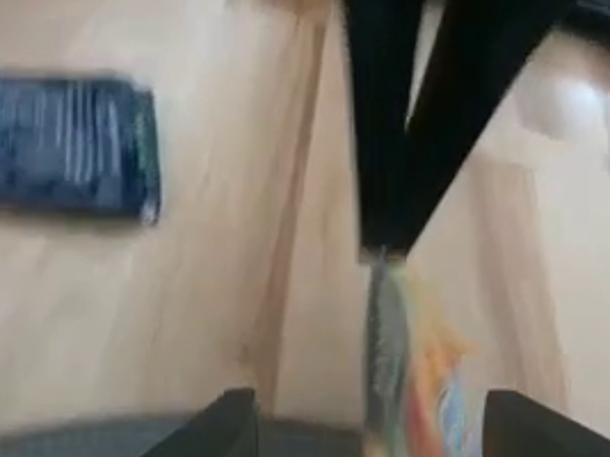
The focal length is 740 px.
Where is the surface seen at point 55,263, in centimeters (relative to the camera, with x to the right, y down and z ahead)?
(-7.0, 1.0, 20.8)

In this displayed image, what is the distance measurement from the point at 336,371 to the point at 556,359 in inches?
3.07

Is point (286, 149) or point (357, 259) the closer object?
point (357, 259)

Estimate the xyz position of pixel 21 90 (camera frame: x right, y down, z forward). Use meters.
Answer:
(-0.089, -0.043, 0.237)

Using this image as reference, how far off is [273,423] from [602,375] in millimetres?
117

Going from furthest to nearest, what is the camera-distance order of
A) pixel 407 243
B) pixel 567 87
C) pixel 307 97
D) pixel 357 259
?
pixel 567 87 > pixel 307 97 > pixel 357 259 > pixel 407 243

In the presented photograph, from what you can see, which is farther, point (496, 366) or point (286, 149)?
point (286, 149)

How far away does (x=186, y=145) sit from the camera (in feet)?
0.850

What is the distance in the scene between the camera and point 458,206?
27.9 centimetres

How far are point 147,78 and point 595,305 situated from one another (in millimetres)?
182

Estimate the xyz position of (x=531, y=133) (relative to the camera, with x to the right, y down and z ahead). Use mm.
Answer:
(100, -41, 330)

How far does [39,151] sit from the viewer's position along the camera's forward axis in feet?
0.736

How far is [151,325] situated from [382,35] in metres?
0.113

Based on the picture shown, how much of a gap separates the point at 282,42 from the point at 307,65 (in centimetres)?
1.6

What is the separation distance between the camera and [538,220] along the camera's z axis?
28.7 centimetres

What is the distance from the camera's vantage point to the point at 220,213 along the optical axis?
24.1 centimetres

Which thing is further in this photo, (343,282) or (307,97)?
(307,97)

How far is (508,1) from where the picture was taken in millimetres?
117

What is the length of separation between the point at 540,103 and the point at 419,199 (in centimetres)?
23.9

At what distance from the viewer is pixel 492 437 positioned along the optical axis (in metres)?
0.101

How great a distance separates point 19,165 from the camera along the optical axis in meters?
0.219

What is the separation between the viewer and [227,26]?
31.8 cm

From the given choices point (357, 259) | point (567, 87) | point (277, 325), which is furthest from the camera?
point (567, 87)
